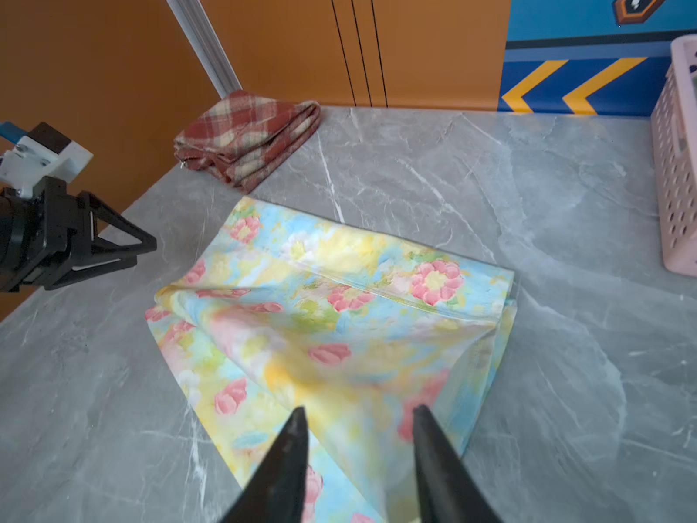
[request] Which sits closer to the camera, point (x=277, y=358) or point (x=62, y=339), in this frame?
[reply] Point (x=277, y=358).
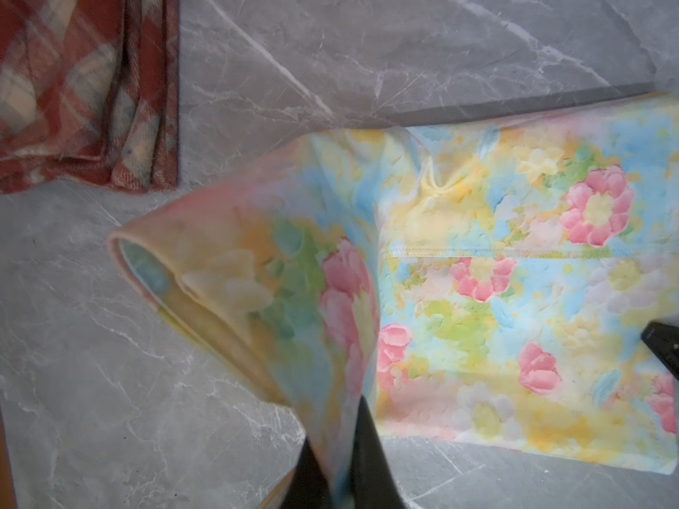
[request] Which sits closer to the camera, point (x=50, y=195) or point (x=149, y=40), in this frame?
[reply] Point (x=149, y=40).
